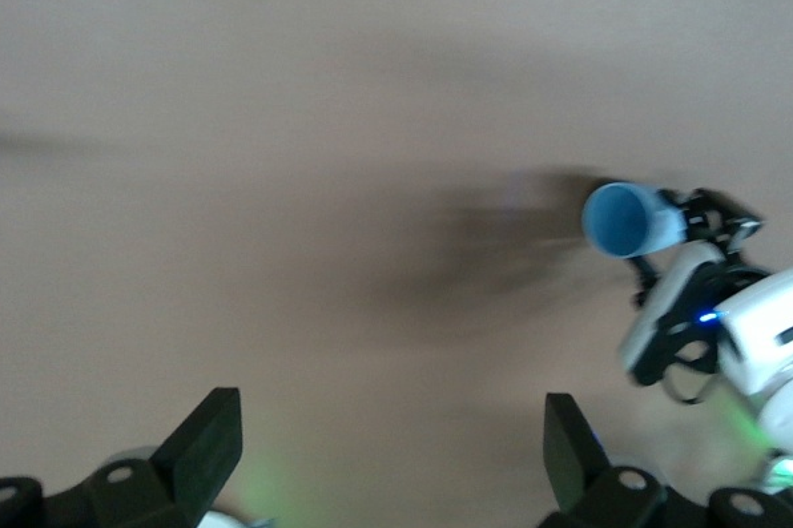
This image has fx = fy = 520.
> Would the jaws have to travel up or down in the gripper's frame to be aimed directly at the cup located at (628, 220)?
up
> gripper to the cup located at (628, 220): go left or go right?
right
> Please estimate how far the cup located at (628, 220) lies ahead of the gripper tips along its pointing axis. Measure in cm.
33.8
